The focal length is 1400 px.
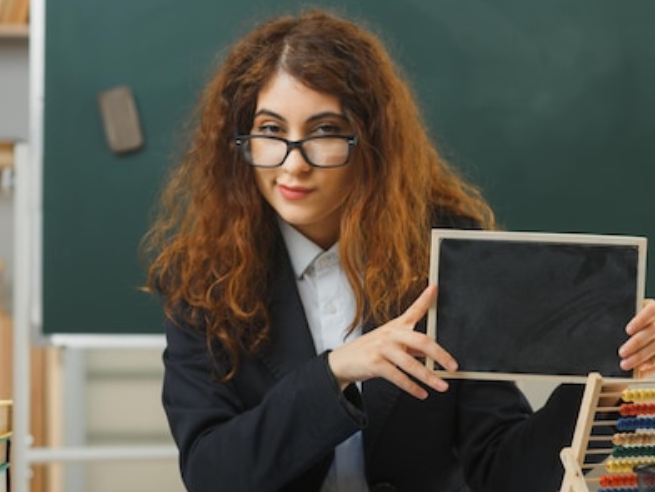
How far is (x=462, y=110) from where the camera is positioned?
3596 millimetres

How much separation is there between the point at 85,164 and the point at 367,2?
0.83m

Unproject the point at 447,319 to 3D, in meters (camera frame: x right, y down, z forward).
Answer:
(0.15, 0.09, 1.76)

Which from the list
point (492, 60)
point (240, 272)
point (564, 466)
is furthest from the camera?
point (492, 60)

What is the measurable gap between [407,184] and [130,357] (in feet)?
5.54

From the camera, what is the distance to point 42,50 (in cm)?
361

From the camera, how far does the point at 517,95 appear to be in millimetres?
3603

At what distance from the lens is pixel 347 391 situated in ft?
6.58

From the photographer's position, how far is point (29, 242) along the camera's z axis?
11.9ft

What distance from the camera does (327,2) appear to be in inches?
142

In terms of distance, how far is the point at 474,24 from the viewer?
11.8ft

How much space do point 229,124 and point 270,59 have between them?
142 mm

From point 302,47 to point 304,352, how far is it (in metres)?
0.48

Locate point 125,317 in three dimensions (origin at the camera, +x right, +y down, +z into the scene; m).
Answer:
(-0.52, 0.18, 3.60)

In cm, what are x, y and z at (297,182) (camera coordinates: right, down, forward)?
(-5, -10, 211)

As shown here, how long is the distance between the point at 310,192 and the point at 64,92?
1.65m

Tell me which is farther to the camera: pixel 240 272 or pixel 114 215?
pixel 114 215

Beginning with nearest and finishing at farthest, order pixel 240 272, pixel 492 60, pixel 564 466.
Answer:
pixel 564 466
pixel 240 272
pixel 492 60

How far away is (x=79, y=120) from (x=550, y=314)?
6.90ft

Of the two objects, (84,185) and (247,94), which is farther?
(84,185)

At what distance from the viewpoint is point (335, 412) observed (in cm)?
189

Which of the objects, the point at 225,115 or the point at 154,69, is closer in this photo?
the point at 225,115

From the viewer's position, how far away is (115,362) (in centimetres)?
377
